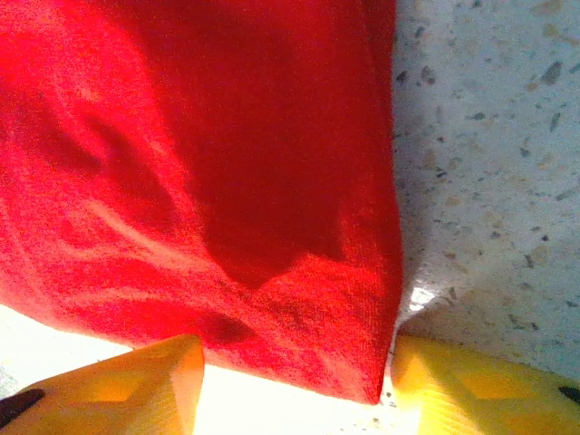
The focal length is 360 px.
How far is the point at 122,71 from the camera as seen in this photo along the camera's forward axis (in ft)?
0.277

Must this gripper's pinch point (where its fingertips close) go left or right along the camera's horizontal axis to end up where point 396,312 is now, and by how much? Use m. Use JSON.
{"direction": "right", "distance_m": 0.023}

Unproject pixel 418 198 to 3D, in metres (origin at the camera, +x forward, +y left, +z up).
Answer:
(0.075, -0.027, 0.005)

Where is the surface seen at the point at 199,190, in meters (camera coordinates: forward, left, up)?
(0.089, 0.023, 0.008)

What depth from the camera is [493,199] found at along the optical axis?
67mm

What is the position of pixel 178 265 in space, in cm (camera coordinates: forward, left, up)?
(10.2, 3.2, -1.3)

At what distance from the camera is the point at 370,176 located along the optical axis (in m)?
0.073

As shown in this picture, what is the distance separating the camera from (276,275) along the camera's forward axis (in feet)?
0.295

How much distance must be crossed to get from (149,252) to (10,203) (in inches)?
2.30

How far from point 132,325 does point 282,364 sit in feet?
0.188

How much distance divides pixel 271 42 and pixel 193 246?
0.173ft

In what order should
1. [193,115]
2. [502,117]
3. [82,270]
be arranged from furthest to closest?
[82,270] → [193,115] → [502,117]

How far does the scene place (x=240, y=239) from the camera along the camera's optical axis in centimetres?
9.0

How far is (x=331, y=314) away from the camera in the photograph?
0.088 m

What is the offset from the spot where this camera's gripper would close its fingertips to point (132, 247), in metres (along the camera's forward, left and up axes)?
(0.016, 0.050, 0.026)

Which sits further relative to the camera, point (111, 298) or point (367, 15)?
point (111, 298)

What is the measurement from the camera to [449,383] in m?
0.065

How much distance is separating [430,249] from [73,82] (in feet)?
0.327

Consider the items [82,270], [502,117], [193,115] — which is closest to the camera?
[502,117]

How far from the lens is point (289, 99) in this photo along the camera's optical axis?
0.074m

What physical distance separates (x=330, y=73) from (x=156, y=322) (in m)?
0.096

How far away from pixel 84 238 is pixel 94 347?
0.349ft

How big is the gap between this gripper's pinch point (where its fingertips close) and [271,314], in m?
0.012

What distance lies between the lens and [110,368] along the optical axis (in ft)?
0.236

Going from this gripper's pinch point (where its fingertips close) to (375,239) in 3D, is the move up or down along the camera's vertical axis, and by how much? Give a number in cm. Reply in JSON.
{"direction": "up", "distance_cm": 3.1}

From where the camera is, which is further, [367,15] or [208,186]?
[208,186]

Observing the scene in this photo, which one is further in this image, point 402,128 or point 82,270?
point 82,270
